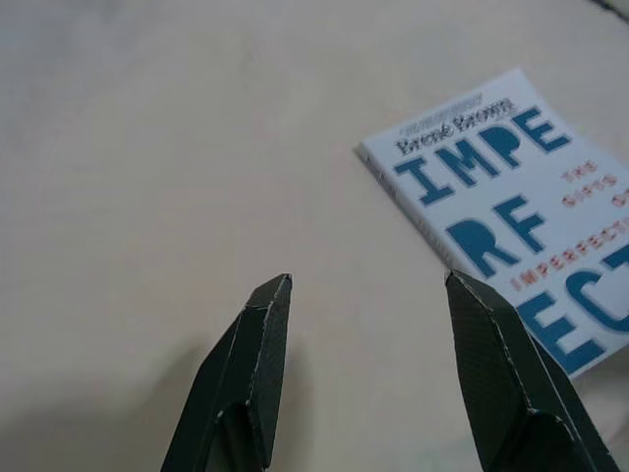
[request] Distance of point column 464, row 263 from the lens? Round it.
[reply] Around 9in
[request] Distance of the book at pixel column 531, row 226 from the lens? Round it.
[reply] Around 10in
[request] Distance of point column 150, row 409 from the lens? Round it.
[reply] Around 7in
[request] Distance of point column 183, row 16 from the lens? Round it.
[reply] Around 14in
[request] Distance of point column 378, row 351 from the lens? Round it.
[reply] Around 8in
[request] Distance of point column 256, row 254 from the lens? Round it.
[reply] Around 9in
